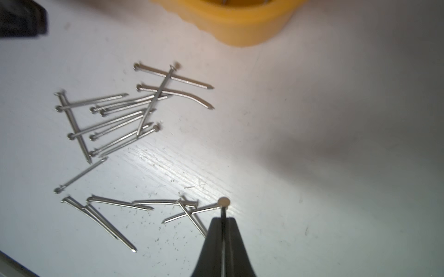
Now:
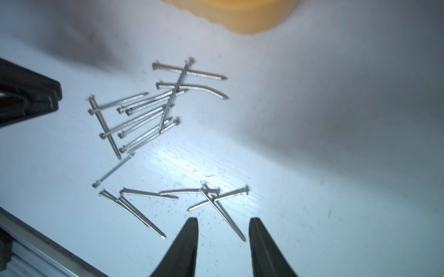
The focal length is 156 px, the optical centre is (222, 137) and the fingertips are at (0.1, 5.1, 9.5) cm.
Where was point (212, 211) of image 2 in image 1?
[189, 225]
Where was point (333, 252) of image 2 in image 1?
[307, 269]
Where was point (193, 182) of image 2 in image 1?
[170, 193]
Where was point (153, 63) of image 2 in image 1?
[136, 64]
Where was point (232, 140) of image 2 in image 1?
[215, 151]
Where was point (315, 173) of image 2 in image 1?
[294, 190]
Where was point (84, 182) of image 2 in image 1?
[47, 187]
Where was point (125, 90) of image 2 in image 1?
[102, 89]
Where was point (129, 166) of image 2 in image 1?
[100, 171]
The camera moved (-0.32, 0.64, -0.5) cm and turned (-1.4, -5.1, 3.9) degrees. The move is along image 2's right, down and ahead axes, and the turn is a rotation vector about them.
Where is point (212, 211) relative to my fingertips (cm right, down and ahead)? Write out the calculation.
In image 1: (189, 225)
Lens distortion: small
Without the rotation = (189, 225) rotated by (1.4, 5.1, -3.9) degrees = (209, 220)
Shift in y = 220 - 211 = 9 px, too small to triangulate
Estimated depth ~ 17.4 cm
Right of the camera ~ -1.1 cm
Down from the camera ~ 7.8 cm
From the fingertips = (right, down, depth) - fingertips = (-1.1, 7.8, 17.4) - (0.1, 5.1, 9.5) = (-1.2, 2.7, 7.9) cm
Would the fingertips close on that exact spot? no
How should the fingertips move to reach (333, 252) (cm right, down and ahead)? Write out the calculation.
In image 1: (307, 269)
Lens distortion: small
Without the rotation = (307, 269) rotated by (1.4, 5.1, -3.9) degrees = (333, 263)
Shift in y = 263 - 252 = 11 px
Pixels from centre = 263 - 137 = 126 px
Depth = (focal length * move down - pixels from centre * move ahead) / shift = (156 * 0.64 - 126 * (-0.5)) / 11 = (99.84 - (-63)) / 11 = 162.84 / 11 = 14.8 cm
Right of the camera ~ 10.6 cm
Down from the camera ~ 10.3 cm
From the fingertips = (right, down, depth) - fingertips = (10.6, 10.3, 14.8) - (0.1, 5.1, 9.5) = (10.5, 5.2, 5.3) cm
Would the fingertips close on that exact spot? no
